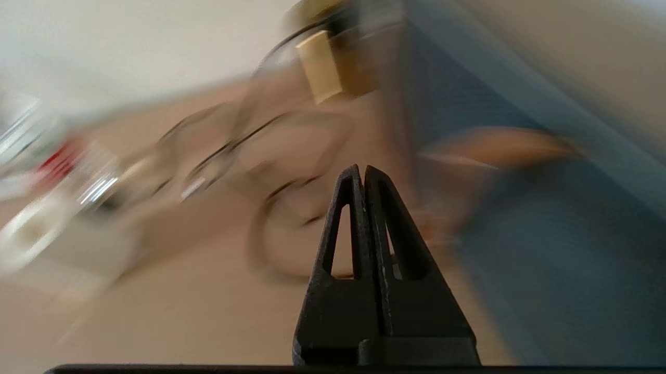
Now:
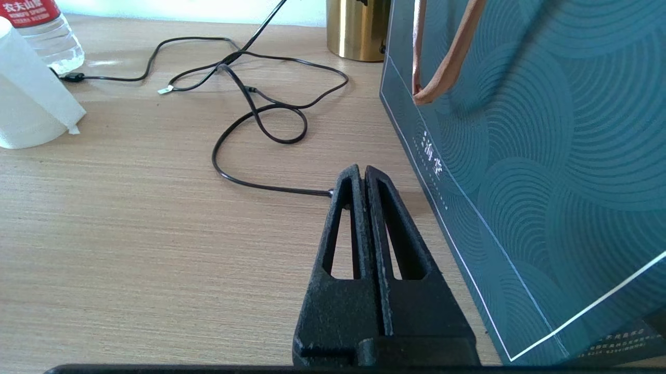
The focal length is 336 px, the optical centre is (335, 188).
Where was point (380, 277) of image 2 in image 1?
on the gripper
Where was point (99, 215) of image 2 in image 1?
[188, 337]
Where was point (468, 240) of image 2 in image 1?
[486, 297]
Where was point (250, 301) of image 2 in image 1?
out of view
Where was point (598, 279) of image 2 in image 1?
out of view
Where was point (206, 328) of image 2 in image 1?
out of view
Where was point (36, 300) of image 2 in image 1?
out of view
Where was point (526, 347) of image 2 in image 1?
out of view
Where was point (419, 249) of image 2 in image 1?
on the gripper
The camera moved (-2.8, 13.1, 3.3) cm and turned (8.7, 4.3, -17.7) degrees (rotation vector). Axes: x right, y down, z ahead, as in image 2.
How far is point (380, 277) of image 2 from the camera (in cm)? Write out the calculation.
Match in image 1: it moves with the camera, so can't triangulate
Depth: about 8.2 cm
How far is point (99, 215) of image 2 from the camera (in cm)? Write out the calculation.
Match in image 1: (188, 337)
Lens distortion: small
Corrected for the turn = (188, 337) rotated by (-8.7, -4.3, 17.7) degrees = (93, 346)
Disparity in y = 346 - 215 = 131 px
Pixels from centre = 346 - 188 = 158 px
Depth = (focal length * move down - pixels from centre * move ahead) / disparity = (336 * 13.1 - 158 * 3.3) / 131 = (4401.6 - 521.4) / 131 = 3880.2 / 131 = 29.6 cm
